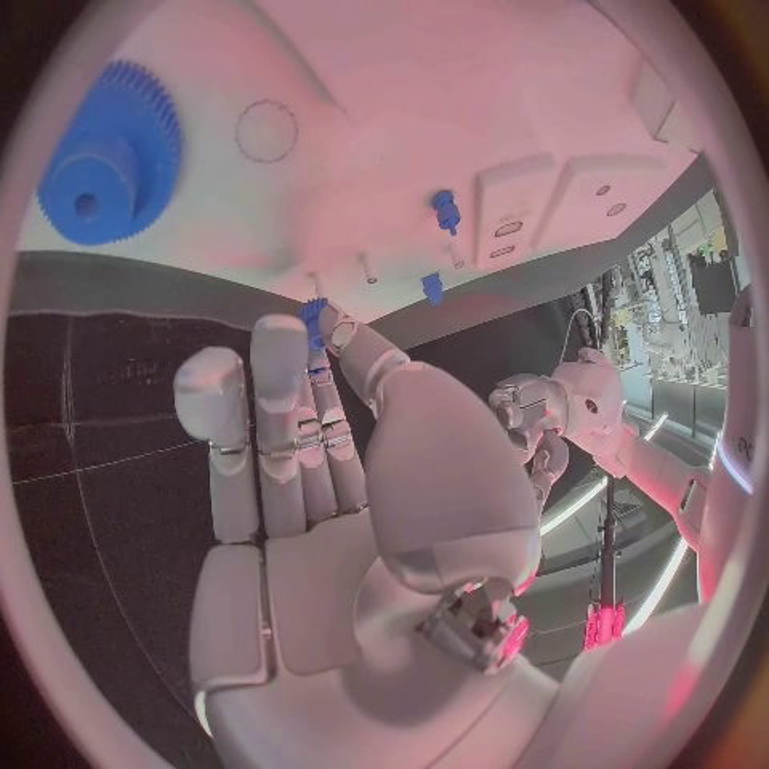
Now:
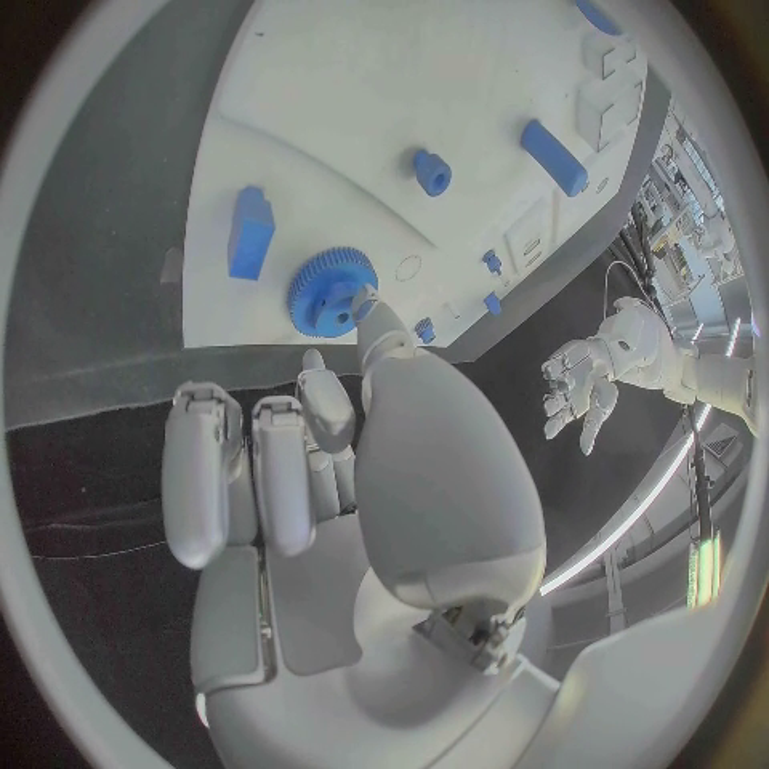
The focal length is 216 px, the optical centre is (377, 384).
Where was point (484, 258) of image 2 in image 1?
[436, 199]
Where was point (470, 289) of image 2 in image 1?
[403, 247]
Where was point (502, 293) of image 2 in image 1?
[449, 282]
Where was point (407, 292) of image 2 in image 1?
[280, 196]
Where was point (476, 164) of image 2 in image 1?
out of view
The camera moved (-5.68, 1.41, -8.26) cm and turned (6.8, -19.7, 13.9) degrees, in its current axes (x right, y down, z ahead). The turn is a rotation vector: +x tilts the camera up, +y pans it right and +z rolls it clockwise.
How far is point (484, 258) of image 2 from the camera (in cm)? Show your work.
In image 1: (436, 199)
Lens distortion: too large to triangulate
Depth by eye ≈ 18.8 cm
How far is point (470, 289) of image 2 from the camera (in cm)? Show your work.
In image 1: (403, 247)
Lens distortion: too large to triangulate
Depth by eye ≈ 23.7 cm
